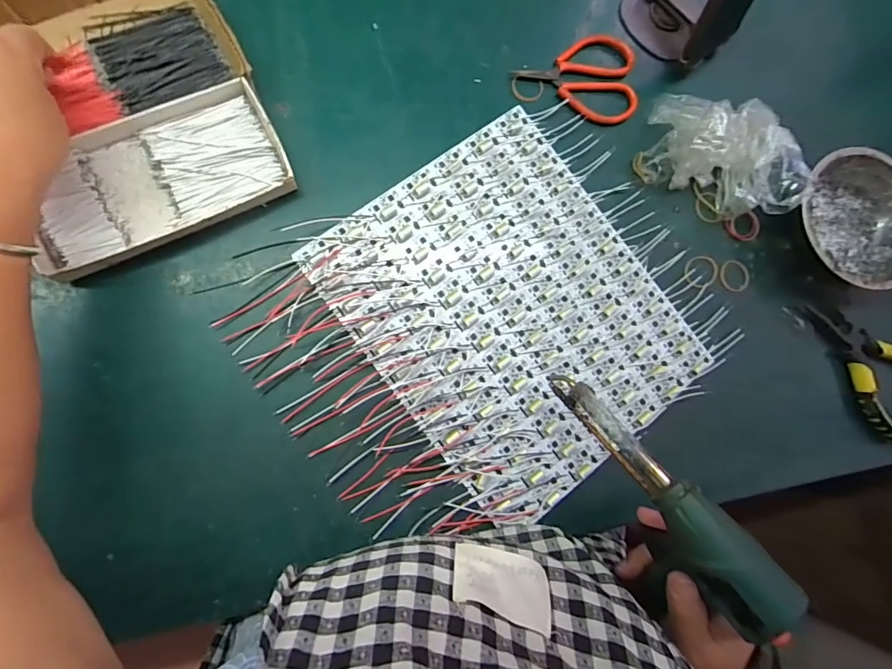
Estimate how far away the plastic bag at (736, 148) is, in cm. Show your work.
Edge pixels: (642, 170), (810, 170)
True size ~ 14.5 cm
Size in pixels = 810 - 642 = 168 px
Focal length ~ 440 px
Depth = focal length * true size / size in pixels = 440 * 14.5 / 168 = 38.0 cm
